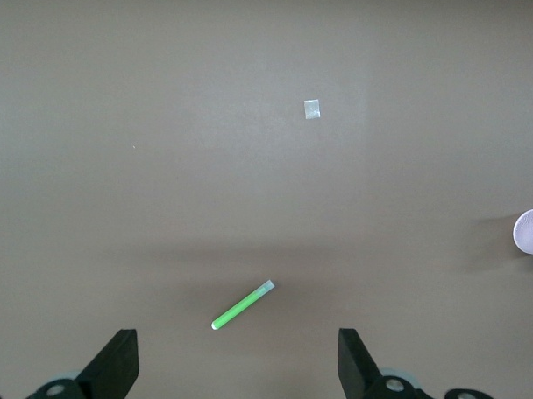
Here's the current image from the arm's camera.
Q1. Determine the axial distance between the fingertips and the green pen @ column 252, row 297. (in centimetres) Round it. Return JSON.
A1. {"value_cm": 42}

